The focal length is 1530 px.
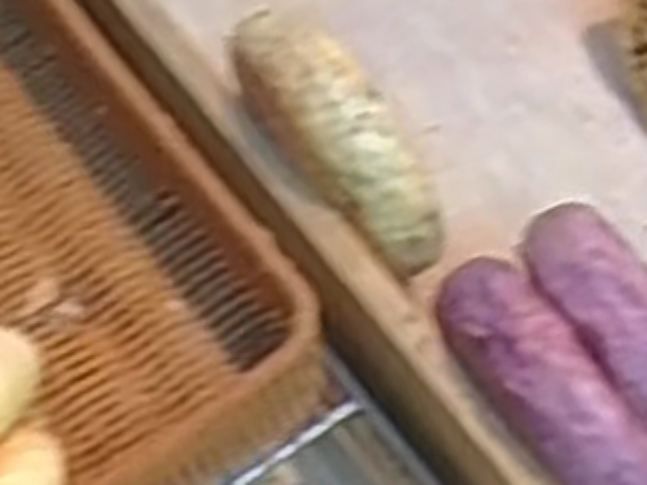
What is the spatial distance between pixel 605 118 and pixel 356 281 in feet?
0.603

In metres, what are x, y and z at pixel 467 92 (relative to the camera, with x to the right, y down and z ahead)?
(0.065, -0.068, 0.691)

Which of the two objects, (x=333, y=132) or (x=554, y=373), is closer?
(x=554, y=373)

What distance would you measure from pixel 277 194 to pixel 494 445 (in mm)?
130

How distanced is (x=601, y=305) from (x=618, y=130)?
0.586 feet

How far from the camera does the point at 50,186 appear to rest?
0.609 meters

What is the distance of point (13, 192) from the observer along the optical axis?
0.610 m

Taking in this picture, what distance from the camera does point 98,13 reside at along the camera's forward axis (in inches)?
24.46

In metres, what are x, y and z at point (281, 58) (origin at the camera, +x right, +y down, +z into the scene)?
(-0.015, -0.067, 0.559)

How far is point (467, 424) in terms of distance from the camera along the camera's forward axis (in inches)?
20.27

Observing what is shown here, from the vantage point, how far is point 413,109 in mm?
687

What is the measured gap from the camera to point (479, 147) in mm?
674

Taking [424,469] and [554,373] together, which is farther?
[424,469]

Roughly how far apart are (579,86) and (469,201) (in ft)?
0.272

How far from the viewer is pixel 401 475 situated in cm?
54.6

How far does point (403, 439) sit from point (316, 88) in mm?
130

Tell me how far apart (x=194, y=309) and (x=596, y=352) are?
0.513 feet

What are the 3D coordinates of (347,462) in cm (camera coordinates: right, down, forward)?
(0.9, 8.0, 55.4)

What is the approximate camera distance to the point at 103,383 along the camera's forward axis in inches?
21.93

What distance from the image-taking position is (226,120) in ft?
1.923
